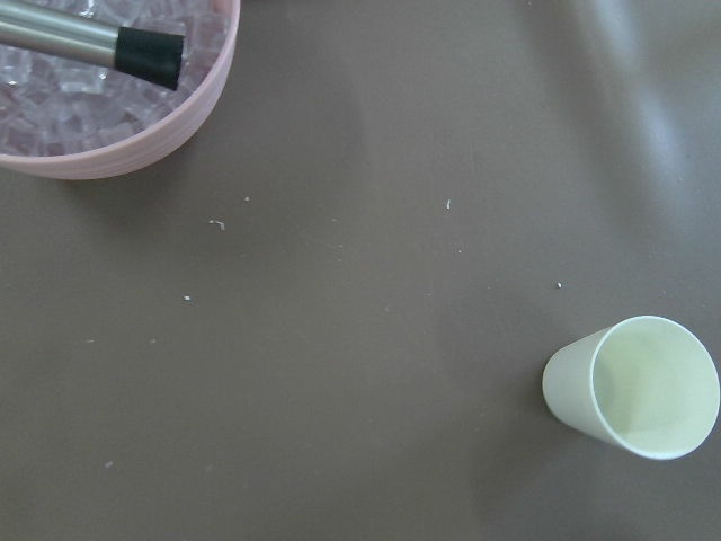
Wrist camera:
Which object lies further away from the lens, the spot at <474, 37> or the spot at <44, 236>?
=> spot at <474, 37>
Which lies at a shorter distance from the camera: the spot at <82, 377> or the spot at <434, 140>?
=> spot at <82, 377>
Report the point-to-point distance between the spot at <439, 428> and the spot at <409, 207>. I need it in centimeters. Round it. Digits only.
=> 10
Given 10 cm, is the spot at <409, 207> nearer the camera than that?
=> no
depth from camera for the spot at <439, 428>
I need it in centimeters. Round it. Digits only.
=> 23
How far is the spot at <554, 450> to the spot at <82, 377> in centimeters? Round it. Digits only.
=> 21
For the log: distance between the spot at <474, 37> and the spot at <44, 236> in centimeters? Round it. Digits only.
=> 23
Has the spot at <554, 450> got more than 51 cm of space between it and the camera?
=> no
